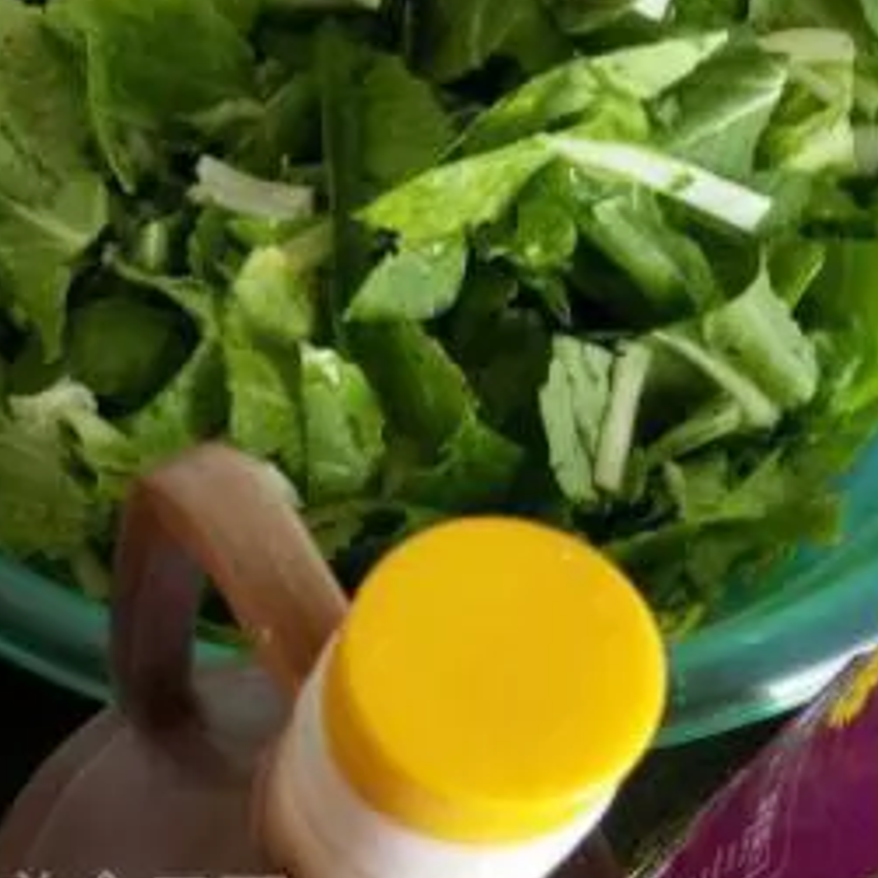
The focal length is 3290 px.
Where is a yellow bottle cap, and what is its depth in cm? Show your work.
Position in the image: (494, 683)
Edges: (327, 743), (655, 624)
Apparent span = sqrt((655 - 327)**2 + (743 - 624)**2) = 349 px
Actual span ~ 4.6 cm
Depth = focal length * actual span / apparent span = 3290 * 4.6 / 349 = 43.4 cm
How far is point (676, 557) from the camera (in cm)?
61.9
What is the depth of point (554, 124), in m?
0.605
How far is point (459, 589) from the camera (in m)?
0.432
